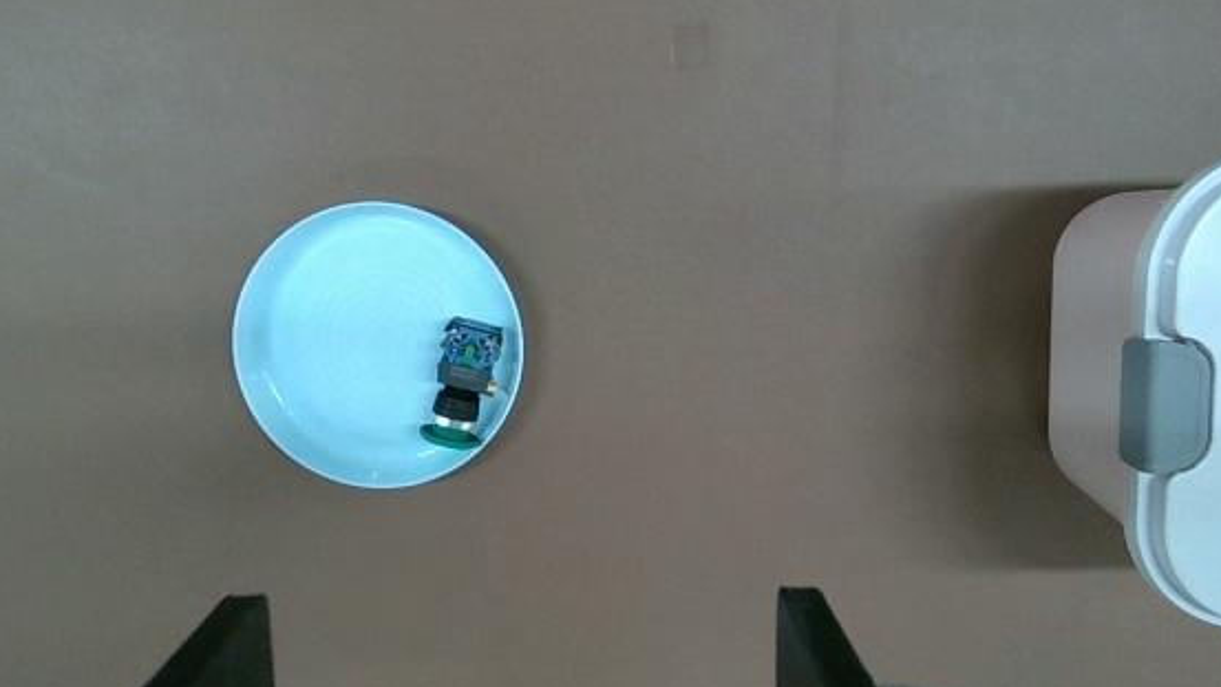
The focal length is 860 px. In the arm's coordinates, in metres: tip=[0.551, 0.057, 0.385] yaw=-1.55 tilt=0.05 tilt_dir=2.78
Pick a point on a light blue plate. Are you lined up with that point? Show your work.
Light blue plate: at (347, 301)
Going straight down, the gripper lands at: (578, 300)
Gap right in the image ≈ -0.149 m
Gap up in the image ≈ 0.002 m
Image right, in the arm's axes = (cos(yaw), sin(yaw)) = (cos(-1.55), sin(-1.55)) = (0.021, -1.000)
Image up, in the arm's axes = (-sin(yaw), cos(yaw)) = (1.000, 0.021)
Move = gap right · image right + gap up · image up = -0.149 · (0.021, -1.000) + 0.002 · (1.000, 0.021) = (-0.001, 0.149) m
New position = tip + move = (0.551, 0.057) + (-0.001, 0.149) = (0.550, 0.206) m
Distance to move = √((-0.001)² + 0.149²) = 0.149 m
Lined up (within 0.02 m)? 0.149 ≥ 0.02, so no
